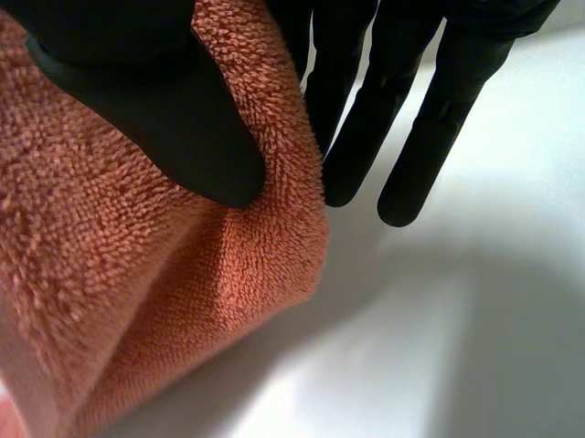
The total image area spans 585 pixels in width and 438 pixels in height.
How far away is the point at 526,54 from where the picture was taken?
45.6 centimetres

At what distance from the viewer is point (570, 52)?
1.359 ft

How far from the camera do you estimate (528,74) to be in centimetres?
37.7
